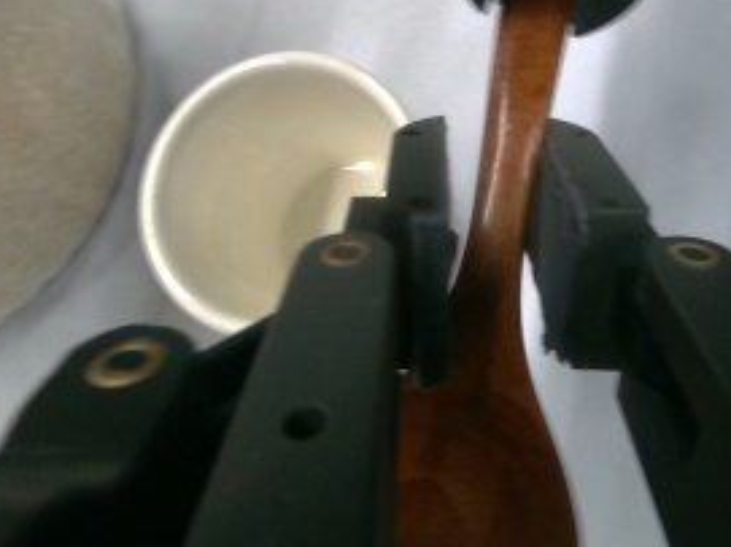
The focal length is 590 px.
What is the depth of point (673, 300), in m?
0.07
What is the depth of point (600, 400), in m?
0.17
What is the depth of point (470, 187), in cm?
18.9
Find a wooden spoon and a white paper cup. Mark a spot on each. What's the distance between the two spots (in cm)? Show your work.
Wooden spoon: pixel (484, 497), depth: about 9.3 cm
White paper cup: pixel (273, 141), depth: about 15.7 cm
Gap across the image: about 8.4 cm
Depth gap = 15.7 - 9.3 = 6.4 cm
Total distance = sqrt(gap across the image^2 + depth gap^2) = sqrt(8.4^2 + 6.4^2) = 10.6 cm
